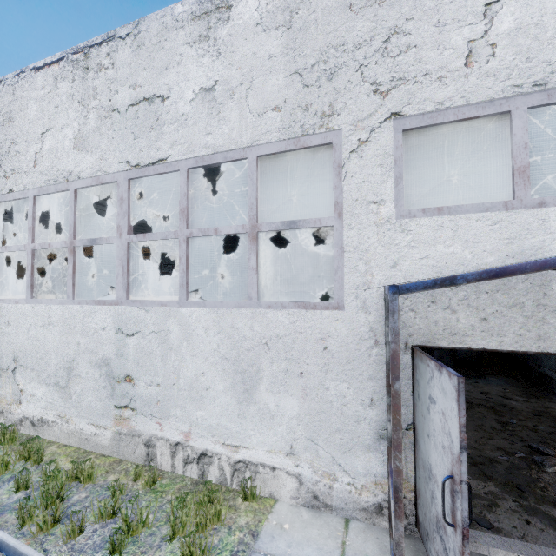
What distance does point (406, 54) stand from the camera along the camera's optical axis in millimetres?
3580

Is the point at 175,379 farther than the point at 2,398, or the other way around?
the point at 2,398

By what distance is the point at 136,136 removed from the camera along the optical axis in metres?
5.07

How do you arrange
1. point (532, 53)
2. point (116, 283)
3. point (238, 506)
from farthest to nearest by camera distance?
point (116, 283) → point (238, 506) → point (532, 53)

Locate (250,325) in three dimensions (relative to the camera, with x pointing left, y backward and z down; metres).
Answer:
(0.41, -4.18, 0.71)

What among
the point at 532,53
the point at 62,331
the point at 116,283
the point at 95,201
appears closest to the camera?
the point at 532,53

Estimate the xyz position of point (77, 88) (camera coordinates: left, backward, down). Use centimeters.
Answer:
(406, -564, -385)

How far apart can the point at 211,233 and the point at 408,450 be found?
160 inches

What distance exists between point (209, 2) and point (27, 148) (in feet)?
16.2

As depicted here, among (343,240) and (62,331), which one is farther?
(62,331)

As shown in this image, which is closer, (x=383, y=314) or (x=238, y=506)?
(x=383, y=314)

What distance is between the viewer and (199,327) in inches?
177

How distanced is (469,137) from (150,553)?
10.4m

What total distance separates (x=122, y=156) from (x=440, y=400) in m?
6.13

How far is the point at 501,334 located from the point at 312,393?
7.78 feet

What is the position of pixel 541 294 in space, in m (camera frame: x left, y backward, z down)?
(-2.88, -3.04, 0.18)

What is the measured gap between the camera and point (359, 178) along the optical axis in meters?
3.72

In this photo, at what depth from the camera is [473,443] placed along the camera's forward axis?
5.18 meters

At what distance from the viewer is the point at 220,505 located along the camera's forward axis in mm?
3531

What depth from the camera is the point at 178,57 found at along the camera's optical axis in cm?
480

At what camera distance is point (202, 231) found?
4566mm

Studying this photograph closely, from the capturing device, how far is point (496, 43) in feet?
10.7

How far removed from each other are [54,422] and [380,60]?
840cm
